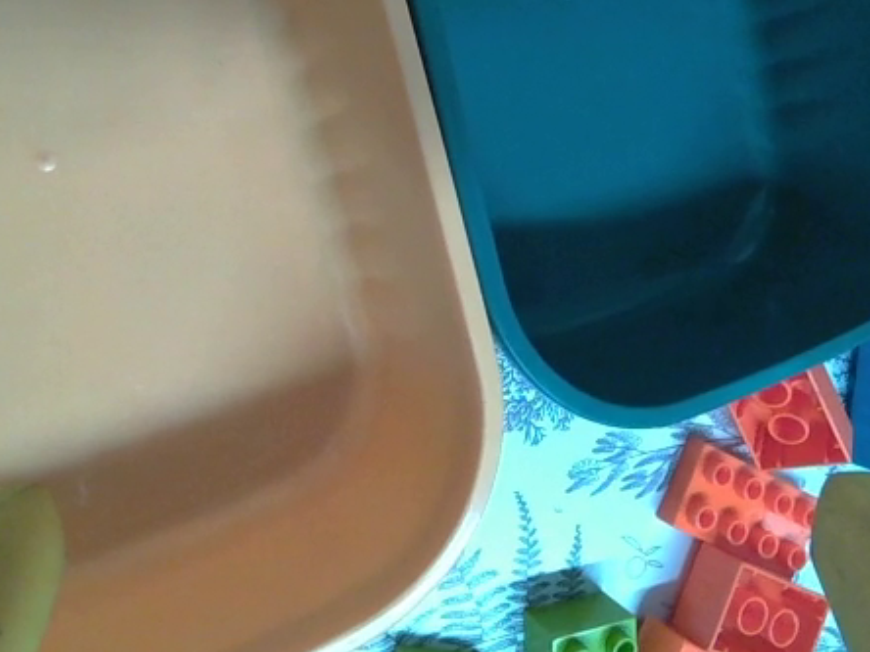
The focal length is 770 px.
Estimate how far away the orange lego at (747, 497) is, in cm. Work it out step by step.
Physical size ≈ 3.0 cm
Opposite edges: (723, 546), (761, 471)
Size in the image = √((761 - 723)² + (546 - 471)²) = 84 px
Depth = focal length · physical size / size in the image = 770 · 3.0 / 84 = 27.5 cm
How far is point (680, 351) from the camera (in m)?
0.22
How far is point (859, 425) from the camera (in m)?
0.30
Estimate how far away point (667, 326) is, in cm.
24.3
